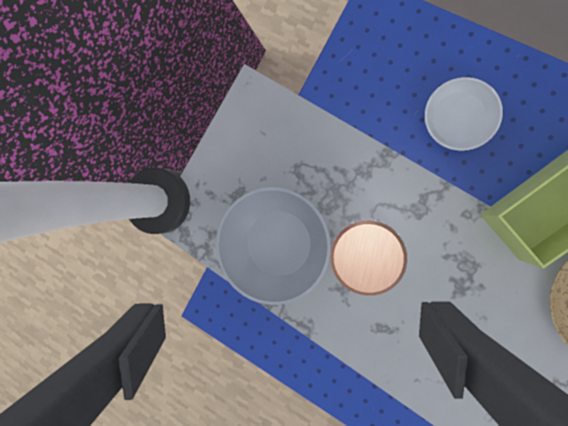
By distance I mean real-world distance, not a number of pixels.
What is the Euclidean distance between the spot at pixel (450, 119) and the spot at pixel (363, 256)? Roughly 20.8 centimetres
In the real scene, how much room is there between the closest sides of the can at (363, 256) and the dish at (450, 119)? Roughly 10.8 centimetres
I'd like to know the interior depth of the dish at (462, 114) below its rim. Roughly 1.8 centimetres
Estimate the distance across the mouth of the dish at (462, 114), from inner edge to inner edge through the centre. Roughly 7.7 centimetres
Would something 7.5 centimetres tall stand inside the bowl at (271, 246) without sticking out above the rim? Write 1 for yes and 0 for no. 0
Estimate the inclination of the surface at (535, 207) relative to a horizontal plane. Roughly 0°
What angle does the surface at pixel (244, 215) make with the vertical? Roughly 39°
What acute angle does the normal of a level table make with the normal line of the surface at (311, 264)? Roughly 48°
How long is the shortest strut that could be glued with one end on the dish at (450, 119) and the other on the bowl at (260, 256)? Roughly 15.4 centimetres
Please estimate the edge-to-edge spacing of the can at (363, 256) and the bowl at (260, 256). Roughly 0.6 centimetres
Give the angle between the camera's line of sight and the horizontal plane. Roughly 78°
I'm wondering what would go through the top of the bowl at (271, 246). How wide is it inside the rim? Roughly 13.4 centimetres
